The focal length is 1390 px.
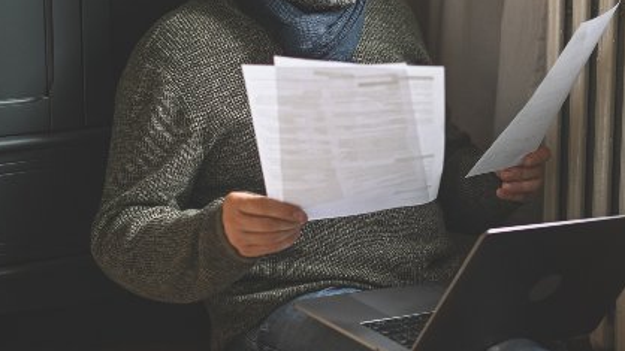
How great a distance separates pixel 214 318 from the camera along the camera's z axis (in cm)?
204

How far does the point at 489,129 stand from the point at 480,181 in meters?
0.31

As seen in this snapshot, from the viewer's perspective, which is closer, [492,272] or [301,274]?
[492,272]

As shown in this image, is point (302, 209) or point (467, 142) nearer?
point (302, 209)

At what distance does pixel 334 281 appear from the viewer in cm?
196

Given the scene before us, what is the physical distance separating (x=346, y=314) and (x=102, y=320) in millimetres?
767

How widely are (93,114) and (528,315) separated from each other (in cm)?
82

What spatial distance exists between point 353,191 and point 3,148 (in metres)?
0.75

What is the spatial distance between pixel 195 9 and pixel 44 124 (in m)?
0.32

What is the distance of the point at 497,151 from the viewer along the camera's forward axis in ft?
5.77

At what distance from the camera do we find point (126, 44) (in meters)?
2.21

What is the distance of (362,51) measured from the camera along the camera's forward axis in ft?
6.79

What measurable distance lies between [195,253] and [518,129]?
45 cm

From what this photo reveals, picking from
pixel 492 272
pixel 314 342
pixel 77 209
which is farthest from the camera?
pixel 77 209

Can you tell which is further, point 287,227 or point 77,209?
point 77,209

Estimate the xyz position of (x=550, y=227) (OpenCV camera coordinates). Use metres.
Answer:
(0.27, 0.06, 1.57)

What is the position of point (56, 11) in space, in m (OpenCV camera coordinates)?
(-0.39, -0.25, 2.12)

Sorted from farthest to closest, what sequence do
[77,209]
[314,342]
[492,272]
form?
1. [77,209]
2. [314,342]
3. [492,272]

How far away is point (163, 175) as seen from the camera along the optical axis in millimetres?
1904

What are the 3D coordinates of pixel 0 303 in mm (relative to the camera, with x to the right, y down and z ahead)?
(-477, 197, 2185)

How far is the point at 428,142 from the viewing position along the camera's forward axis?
158 centimetres

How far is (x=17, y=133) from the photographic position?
7.01ft

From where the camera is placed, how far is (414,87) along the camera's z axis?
1533mm
